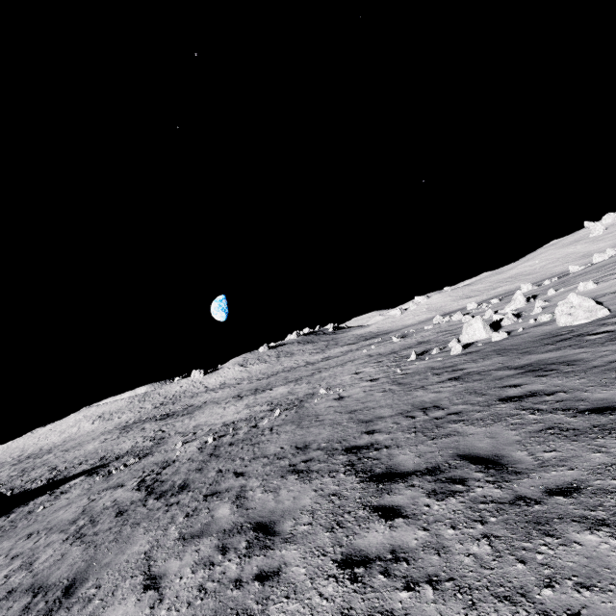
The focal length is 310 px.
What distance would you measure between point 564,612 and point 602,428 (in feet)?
11.9

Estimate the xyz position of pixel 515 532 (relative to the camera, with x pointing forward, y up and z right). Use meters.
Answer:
(3.56, -2.60, 2.40)

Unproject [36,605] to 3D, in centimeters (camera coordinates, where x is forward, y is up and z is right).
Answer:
(579, -560, -511)

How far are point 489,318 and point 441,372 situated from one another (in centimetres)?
1711

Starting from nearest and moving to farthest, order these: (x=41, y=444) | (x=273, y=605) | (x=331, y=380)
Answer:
(x=273, y=605) < (x=331, y=380) < (x=41, y=444)

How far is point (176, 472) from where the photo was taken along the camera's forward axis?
1252 centimetres

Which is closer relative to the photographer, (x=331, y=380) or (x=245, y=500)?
(x=245, y=500)

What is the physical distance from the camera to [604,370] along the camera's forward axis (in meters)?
7.32

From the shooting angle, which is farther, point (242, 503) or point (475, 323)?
point (475, 323)

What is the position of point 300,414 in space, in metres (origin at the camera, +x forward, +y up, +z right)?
(15.16, -5.24, -0.36)

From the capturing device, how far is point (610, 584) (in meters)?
2.66

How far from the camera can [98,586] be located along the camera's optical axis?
5.67 meters

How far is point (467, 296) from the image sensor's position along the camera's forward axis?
7944cm

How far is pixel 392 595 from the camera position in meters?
3.31

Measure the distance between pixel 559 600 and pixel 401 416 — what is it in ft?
22.0

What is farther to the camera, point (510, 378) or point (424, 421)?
point (510, 378)

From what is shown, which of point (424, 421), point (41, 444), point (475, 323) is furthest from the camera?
point (41, 444)

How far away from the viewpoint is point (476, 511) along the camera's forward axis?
412cm

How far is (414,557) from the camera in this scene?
3717 millimetres

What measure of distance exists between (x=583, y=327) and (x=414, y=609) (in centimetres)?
1332

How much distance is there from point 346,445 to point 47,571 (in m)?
7.65

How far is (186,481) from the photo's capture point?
10594 millimetres

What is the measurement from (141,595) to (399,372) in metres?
14.5
